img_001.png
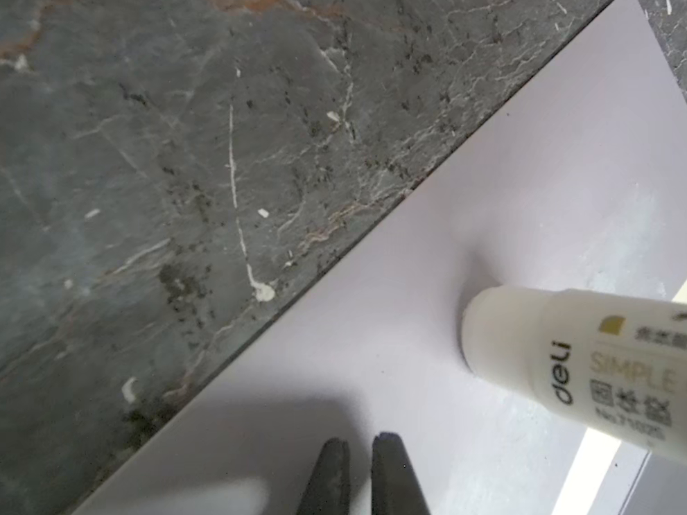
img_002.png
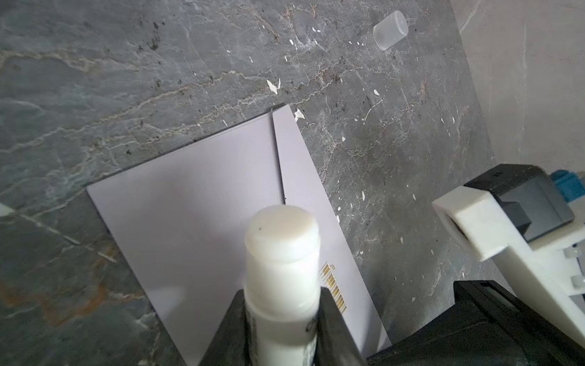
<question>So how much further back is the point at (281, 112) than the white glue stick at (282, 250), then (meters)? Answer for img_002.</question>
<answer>I'd say 0.085 meters.</answer>
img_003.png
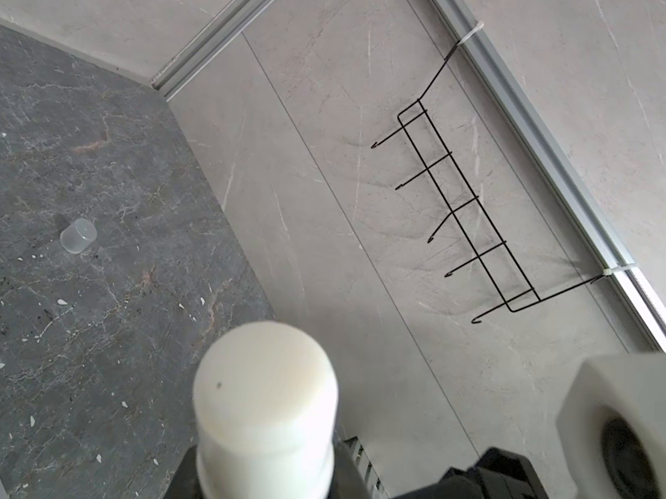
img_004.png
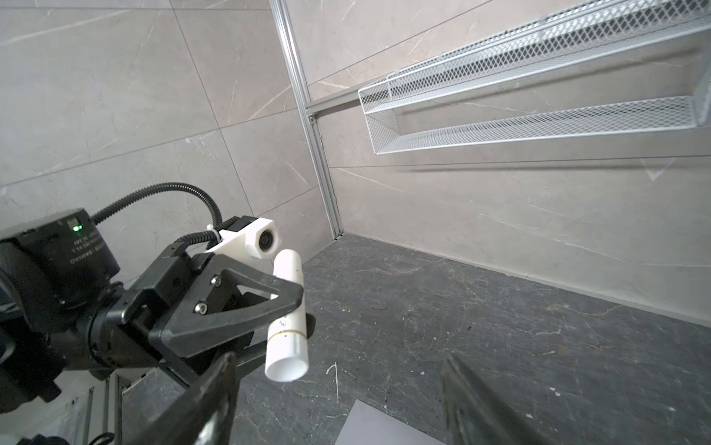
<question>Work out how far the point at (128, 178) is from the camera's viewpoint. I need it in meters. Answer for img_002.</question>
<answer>The depth is 0.092 meters.</answer>
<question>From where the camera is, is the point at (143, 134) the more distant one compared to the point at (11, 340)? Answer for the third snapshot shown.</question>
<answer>Yes.</answer>
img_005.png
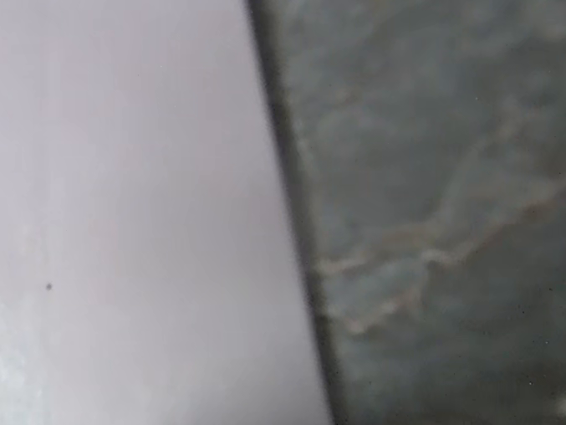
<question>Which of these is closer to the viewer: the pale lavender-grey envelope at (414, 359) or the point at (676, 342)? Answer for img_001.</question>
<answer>The point at (676, 342) is nearer the lens.</answer>
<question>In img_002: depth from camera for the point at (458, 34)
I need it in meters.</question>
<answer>About 0.465 meters.</answer>
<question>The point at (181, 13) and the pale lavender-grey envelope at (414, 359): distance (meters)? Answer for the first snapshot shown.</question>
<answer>Around 0.087 meters, point to point.</answer>
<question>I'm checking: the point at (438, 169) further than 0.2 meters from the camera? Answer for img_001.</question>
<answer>No.</answer>
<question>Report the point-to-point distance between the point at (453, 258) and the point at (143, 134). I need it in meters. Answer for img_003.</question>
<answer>Around 0.527 meters.</answer>
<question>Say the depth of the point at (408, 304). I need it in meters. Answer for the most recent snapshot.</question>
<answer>0.060 meters, roughly.</answer>
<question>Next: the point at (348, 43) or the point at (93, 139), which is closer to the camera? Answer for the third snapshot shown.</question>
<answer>Closer: the point at (93, 139)</answer>
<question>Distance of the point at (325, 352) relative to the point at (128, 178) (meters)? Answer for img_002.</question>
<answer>Around 0.094 meters.</answer>
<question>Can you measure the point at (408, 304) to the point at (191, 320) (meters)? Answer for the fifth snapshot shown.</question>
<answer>That's roughly 0.023 meters.</answer>
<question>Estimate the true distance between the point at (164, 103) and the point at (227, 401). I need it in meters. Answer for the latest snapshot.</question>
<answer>They're about 0.034 meters apart.</answer>
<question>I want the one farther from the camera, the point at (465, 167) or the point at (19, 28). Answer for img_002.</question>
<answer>Farther: the point at (465, 167)</answer>
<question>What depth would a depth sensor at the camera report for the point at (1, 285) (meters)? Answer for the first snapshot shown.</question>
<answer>The depth is 0.079 meters.</answer>
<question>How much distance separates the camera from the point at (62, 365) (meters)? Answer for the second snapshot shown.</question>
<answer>Around 0.075 meters.</answer>
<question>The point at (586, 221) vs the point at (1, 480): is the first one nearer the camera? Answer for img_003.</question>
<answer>No.</answer>
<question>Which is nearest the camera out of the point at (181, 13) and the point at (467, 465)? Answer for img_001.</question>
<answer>The point at (181, 13), by the look of it.</answer>
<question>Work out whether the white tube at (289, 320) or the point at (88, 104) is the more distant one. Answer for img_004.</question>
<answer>The point at (88, 104) is the farther one.</answer>
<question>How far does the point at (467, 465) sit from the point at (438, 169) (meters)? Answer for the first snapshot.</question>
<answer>0.068 meters</answer>
